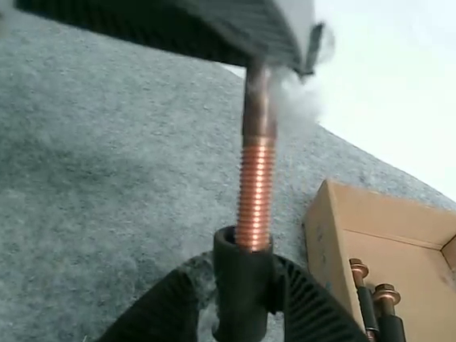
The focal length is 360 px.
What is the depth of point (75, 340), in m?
0.195
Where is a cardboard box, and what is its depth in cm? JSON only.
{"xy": [440, 257], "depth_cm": 34.9}
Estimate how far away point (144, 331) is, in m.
0.086
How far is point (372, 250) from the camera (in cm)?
32.7
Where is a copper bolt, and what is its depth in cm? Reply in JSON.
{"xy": [260, 124], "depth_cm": 9.8}
